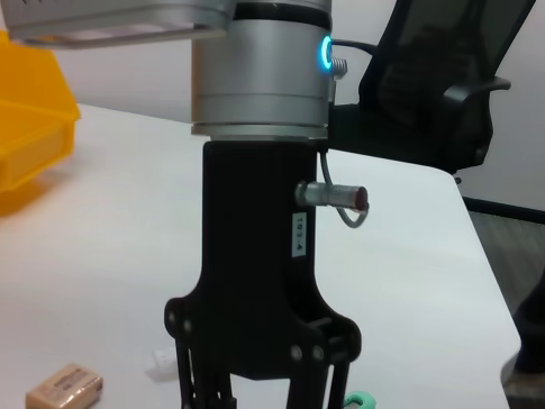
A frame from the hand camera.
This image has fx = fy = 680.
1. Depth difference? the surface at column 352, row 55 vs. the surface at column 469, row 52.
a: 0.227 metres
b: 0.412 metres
b: 0.412 metres
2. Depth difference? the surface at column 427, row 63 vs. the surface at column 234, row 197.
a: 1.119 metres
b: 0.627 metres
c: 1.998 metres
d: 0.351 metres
c: 1.998 metres
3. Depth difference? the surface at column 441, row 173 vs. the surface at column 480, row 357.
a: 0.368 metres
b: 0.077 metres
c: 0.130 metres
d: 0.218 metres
a: 0.368 metres
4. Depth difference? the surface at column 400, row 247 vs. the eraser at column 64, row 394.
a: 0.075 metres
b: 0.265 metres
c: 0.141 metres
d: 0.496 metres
b: 0.265 metres
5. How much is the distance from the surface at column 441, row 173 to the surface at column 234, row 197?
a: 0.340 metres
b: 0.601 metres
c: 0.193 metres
b: 0.601 metres
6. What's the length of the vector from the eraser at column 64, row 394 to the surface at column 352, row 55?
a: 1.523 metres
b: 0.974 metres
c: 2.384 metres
c: 2.384 metres
